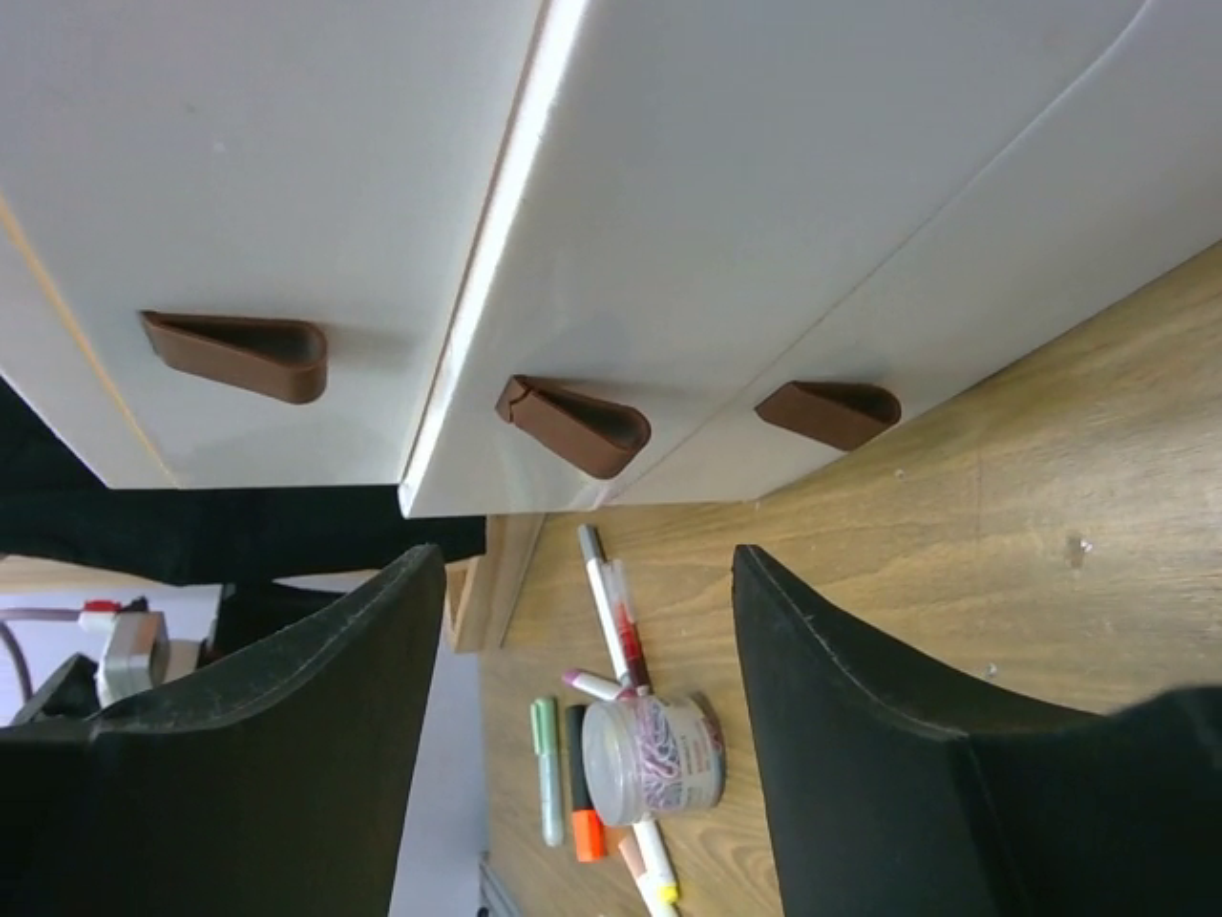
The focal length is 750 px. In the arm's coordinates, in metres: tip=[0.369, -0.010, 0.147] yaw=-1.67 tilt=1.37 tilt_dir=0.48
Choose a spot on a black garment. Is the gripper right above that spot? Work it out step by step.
Black garment: at (172, 535)
Where the gripper would land: (1063, 549)
Offset right in the image ≈ -0.413 m
Offset up in the image ≈ 0.005 m
Image right, in the arm's axes = (cos(yaw), sin(yaw)) = (cos(-1.67), sin(-1.67)) = (-0.099, -0.995)
Image up, in the arm's axes = (-sin(yaw), cos(yaw)) = (0.995, -0.099)
Move = offset right × image right + offset up × image up = -0.413 × (-0.099, -0.995) + 0.005 × (0.995, -0.099) = (0.046, 0.410) m
New position = tip + move = (0.369, -0.010) + (0.046, 0.410) = (0.415, 0.400) m
Length of the move = √(0.046² + 0.410²) = 0.413 m
Lined up (within 0.02 m)? 0.413 ≥ 0.02, so no
